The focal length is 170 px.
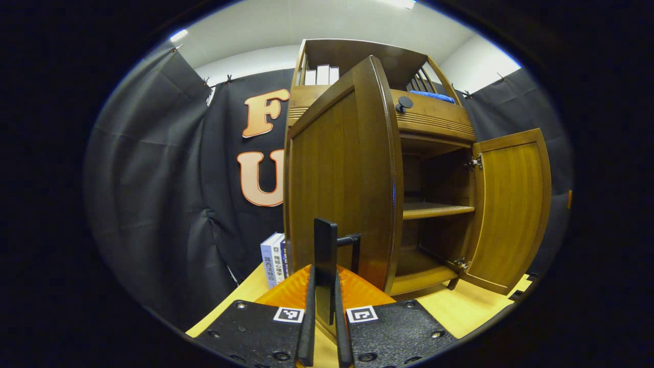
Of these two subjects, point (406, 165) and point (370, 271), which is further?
point (406, 165)

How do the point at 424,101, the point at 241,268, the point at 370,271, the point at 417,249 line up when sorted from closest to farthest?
the point at 370,271, the point at 424,101, the point at 417,249, the point at 241,268

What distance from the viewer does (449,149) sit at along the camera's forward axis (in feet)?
1.342

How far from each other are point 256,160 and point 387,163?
0.726 metres

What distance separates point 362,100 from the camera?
15.5cm

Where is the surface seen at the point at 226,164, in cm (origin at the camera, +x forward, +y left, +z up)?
(77.0, 54.2, 13.6)

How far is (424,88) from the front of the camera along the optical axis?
54.0cm

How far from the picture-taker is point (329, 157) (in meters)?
0.222

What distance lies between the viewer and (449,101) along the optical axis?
345 millimetres

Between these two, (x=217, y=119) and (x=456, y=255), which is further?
(x=217, y=119)

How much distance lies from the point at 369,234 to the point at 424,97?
45.5 centimetres

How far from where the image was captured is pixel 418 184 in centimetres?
65.1

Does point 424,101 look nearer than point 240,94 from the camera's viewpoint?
Yes

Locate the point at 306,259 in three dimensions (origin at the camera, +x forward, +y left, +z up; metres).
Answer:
(0.286, 0.037, -0.162)

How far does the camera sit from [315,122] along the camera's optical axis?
0.262 meters

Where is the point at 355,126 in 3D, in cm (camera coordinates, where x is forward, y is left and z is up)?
(17.2, -3.3, 7.7)

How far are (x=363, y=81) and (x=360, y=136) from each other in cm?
8.0

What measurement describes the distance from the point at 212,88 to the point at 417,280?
1689mm

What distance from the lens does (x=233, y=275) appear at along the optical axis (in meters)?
0.754

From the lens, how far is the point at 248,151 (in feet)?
2.420

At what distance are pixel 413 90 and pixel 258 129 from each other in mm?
834

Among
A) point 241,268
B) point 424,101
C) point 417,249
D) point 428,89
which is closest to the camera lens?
point 424,101

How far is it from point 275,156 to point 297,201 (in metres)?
0.480
